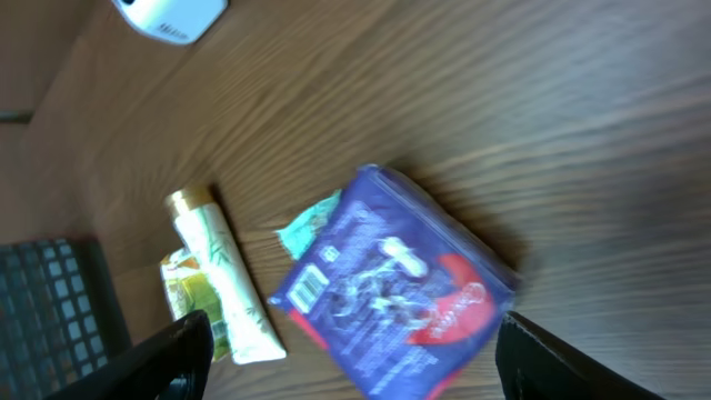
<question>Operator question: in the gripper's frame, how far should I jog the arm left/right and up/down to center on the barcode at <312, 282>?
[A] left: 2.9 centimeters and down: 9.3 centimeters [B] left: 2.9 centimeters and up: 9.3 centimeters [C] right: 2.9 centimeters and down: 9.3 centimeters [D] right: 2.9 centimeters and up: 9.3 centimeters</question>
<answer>[A] left: 2.9 centimeters and down: 9.3 centimeters</answer>
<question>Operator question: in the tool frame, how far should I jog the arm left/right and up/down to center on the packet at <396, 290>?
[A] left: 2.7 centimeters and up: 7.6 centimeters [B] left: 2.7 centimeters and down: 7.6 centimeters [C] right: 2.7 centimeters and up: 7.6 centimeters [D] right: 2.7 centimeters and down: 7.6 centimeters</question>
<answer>[D] right: 2.7 centimeters and down: 7.6 centimeters</answer>
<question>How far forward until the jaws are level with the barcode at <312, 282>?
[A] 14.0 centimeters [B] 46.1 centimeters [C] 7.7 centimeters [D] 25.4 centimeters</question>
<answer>[A] 14.0 centimeters</answer>
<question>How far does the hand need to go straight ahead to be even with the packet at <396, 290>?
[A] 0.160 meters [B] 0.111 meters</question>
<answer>[B] 0.111 meters</answer>
